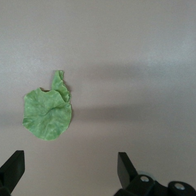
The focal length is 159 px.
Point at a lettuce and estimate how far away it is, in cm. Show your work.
Location: (47, 114)
Edge pixels: (24, 103), (70, 106)
Span in the image = √((70 − 24)² + (106 − 103)²) = 46 px
Physical span ≈ 9.8 cm
Distance from the camera = focal length × physical span ÷ span in the image = 159 × 9.8 ÷ 46 = 33.9 cm
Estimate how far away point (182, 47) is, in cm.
32.2
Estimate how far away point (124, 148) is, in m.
0.360
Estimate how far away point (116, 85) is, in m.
0.334
